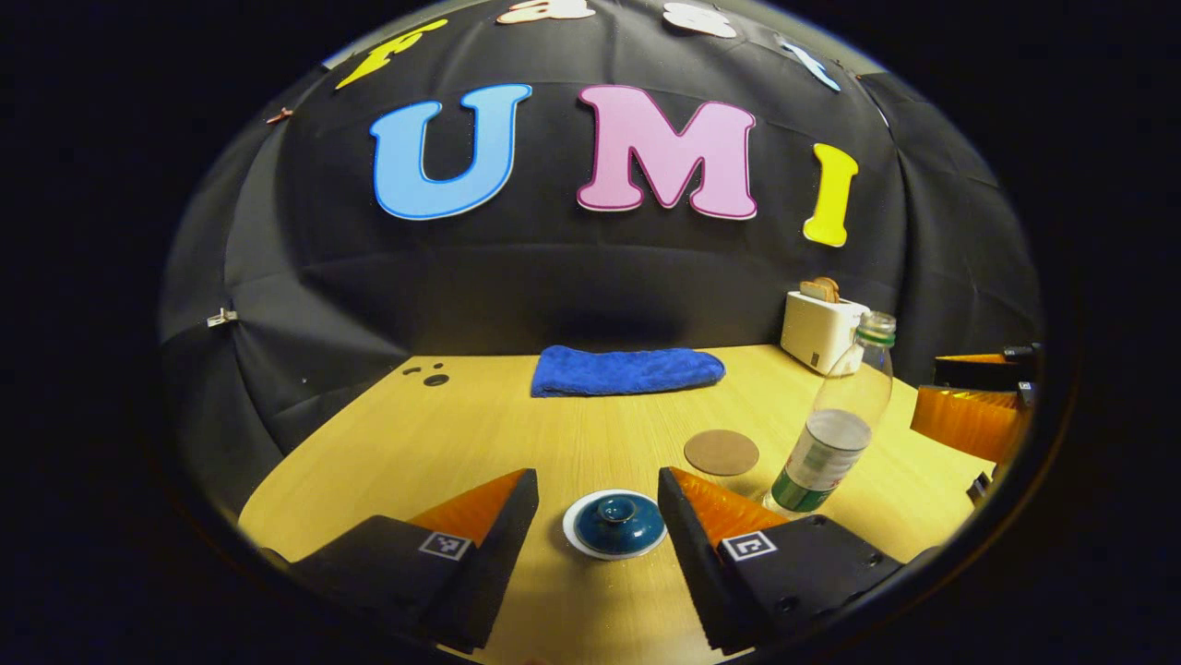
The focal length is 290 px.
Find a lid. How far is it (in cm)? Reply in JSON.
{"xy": [613, 525], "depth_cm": 16.0}
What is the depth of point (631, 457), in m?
0.32
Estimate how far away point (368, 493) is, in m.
0.22
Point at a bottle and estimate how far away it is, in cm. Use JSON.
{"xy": [801, 492], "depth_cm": 15.6}
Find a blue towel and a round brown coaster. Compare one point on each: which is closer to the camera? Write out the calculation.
Blue towel: at (576, 372), depth ≈ 53.5 cm
Round brown coaster: at (720, 451), depth ≈ 30.8 cm
Compare the depths: 30.8 < 53.5
Answer: round brown coaster
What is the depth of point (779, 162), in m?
0.42
